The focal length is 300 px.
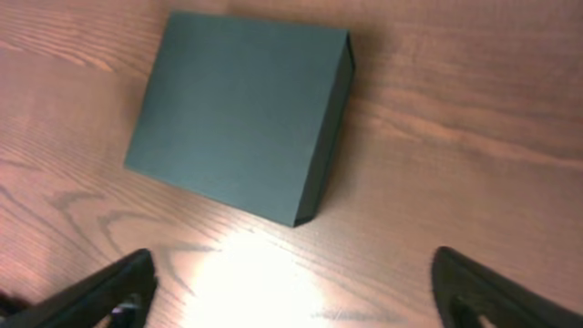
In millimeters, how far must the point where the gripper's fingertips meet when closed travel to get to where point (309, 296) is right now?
255

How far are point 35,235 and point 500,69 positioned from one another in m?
0.660

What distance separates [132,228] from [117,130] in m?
0.145

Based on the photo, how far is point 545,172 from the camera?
27.4 cm

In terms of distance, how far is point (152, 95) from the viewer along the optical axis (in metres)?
0.316

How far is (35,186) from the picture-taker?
46.8 cm

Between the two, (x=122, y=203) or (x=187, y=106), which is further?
(x=122, y=203)

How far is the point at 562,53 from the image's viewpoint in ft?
0.926

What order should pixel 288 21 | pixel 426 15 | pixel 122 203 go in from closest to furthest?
pixel 426 15
pixel 288 21
pixel 122 203

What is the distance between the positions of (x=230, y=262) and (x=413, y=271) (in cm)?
20.5

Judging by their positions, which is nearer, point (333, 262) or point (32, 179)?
point (333, 262)

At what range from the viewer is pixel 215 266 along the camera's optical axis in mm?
360

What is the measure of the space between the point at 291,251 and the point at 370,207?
102 millimetres

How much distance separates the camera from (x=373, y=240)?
1.020 ft

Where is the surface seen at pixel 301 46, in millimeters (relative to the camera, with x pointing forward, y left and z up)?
(270, -11, 106)

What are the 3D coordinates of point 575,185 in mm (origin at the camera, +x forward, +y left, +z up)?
(266, -260, -21)

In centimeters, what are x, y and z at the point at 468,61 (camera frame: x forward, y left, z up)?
(30.5, -18.7, 10.5)

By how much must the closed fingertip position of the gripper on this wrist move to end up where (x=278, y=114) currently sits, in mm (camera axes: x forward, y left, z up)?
(175, 9, 79)

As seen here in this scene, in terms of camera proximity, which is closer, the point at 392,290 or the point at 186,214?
the point at 392,290

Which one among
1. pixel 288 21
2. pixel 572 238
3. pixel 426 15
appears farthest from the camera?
pixel 288 21

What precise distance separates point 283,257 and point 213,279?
9.5 cm

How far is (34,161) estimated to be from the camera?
47.6cm

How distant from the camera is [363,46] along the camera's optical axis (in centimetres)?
34.1

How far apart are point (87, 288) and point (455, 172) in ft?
1.031

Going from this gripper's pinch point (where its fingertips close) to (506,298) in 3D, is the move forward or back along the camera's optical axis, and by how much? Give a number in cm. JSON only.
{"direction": "back", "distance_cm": 3.1}

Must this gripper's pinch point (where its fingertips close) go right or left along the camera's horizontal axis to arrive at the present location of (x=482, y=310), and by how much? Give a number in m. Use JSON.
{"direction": "right", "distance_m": 0.048}

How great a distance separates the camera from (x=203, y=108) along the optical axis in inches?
11.58
